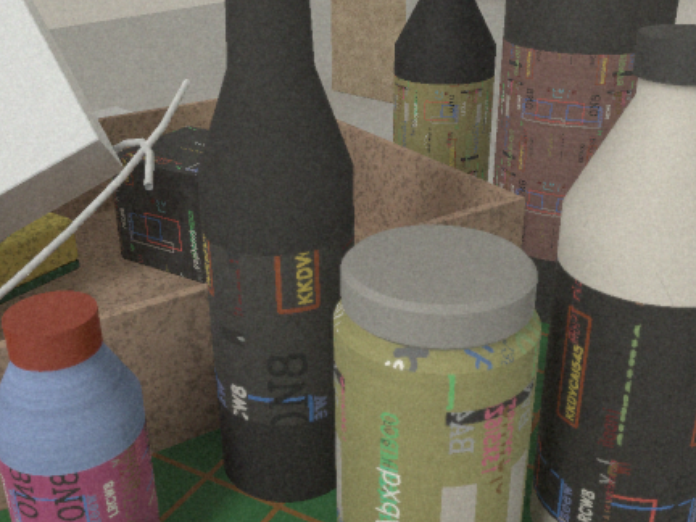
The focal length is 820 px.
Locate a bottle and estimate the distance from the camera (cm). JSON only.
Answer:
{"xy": [274, 216], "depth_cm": 28.9}

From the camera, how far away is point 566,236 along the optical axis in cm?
27.8

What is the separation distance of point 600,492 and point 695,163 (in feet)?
0.400

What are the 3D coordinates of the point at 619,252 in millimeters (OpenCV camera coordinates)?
(85, -3, 258)

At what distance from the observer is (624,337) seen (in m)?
0.268

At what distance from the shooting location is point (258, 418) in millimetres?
329

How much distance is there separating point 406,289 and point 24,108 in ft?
0.877

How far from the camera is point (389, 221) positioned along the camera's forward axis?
56.3 centimetres

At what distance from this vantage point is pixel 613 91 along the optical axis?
41.6 cm

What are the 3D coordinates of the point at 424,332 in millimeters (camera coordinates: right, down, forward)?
(22, 20, 232)

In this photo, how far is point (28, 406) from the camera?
257 mm

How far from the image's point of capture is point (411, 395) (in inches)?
9.43

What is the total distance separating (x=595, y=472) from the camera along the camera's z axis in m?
0.294
